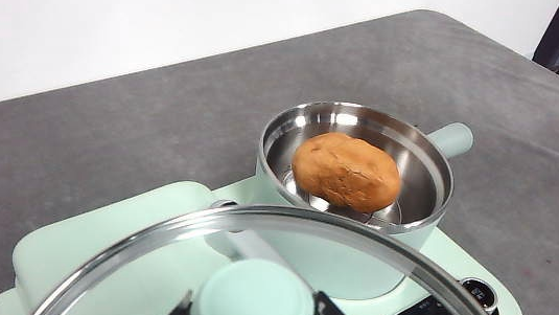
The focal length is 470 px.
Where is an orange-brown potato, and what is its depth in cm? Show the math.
Location: (347, 172)
Edge pixels: (295, 153), (399, 191)
Size in pixels = sqrt((399 - 295)**2 + (191 - 153)**2) = 111 px
Actual size ~ 9.2 cm
Distance from the camera = focal length * actual size / size in pixels = 470 * 9.2 / 111 = 39.0 cm
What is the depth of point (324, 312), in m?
0.11
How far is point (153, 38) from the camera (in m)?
0.69
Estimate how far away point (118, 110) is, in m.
0.63
